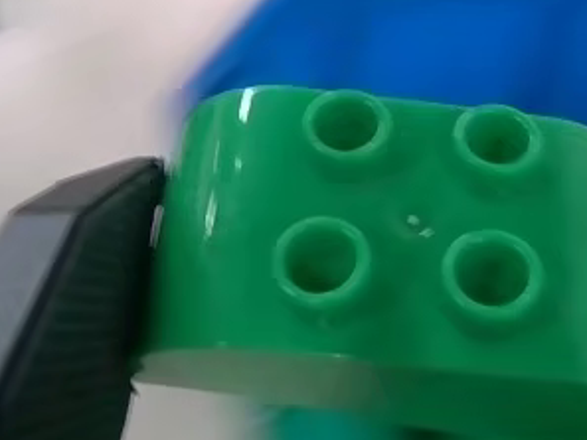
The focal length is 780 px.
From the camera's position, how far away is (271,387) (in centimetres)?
9.2

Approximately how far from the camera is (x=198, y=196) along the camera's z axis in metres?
0.089

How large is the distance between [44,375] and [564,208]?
5.2cm

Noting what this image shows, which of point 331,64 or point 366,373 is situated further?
point 331,64

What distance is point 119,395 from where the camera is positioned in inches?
3.37

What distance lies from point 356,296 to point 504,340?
15 mm

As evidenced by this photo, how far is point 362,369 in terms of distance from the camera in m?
0.079

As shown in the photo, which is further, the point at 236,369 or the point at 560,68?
the point at 560,68

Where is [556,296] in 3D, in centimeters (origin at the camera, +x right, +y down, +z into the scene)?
(2.6, 0.8, 7.6)

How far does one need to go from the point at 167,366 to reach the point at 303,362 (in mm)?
17

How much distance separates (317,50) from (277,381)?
0.199 m

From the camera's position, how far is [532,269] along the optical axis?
0.075m

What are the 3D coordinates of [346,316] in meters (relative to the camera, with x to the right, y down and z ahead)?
(0.005, 0.009, 0.078)

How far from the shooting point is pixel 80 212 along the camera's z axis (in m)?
0.079

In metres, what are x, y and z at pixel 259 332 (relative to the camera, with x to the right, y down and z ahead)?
(-0.003, 0.011, 0.079)

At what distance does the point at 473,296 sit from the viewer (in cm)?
7.9

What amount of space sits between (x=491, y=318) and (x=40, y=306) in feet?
0.131

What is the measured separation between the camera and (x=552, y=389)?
0.250 feet

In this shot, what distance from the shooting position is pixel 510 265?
0.078 meters

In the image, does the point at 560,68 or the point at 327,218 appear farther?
the point at 560,68
